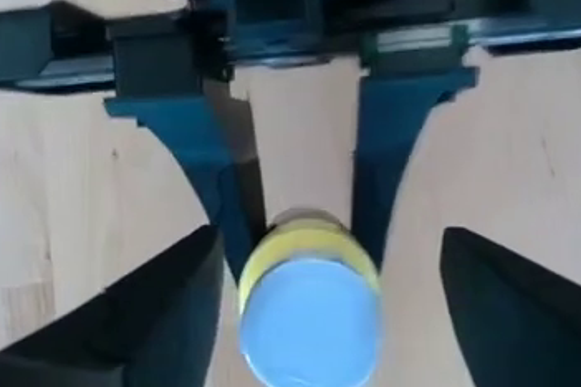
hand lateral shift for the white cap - 0.6 cm to the left
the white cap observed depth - 9.7 cm
